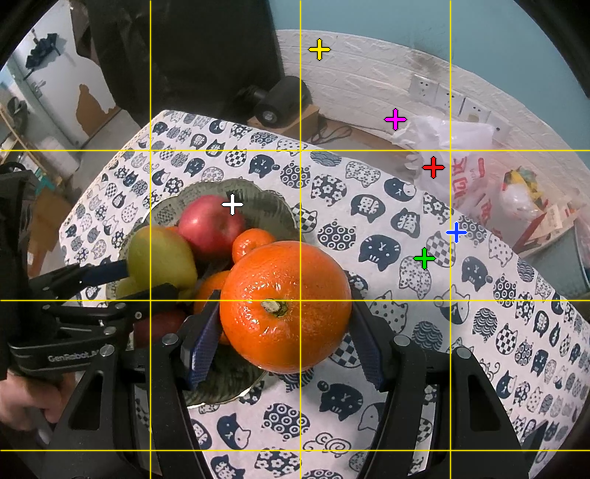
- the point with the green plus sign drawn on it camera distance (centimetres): 19.6
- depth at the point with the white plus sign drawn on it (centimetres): 23.8
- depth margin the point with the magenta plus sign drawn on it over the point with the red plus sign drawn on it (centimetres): 14.1
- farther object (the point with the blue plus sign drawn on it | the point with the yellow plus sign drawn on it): point with the yellow plus sign drawn on it
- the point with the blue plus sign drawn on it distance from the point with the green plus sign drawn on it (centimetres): 5.5
